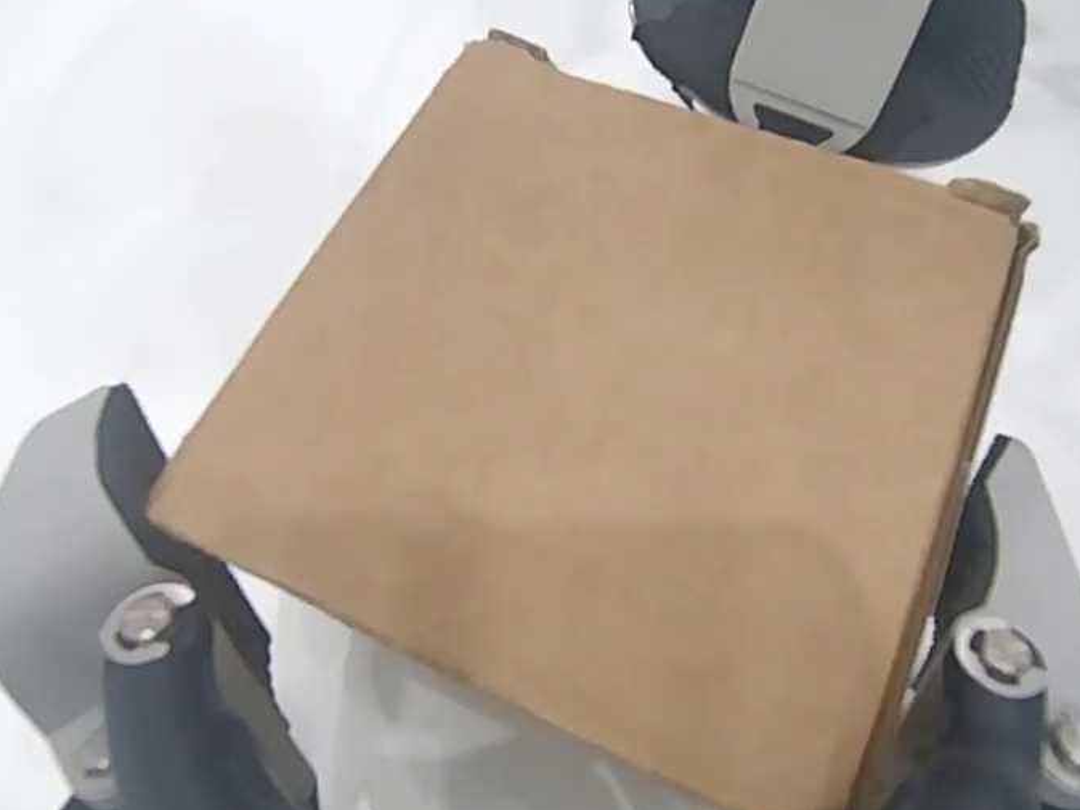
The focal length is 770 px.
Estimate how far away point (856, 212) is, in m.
0.097
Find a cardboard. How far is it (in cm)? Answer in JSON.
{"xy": [612, 414], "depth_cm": 8.7}
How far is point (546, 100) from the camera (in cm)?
10.6
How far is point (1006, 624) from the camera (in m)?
0.083
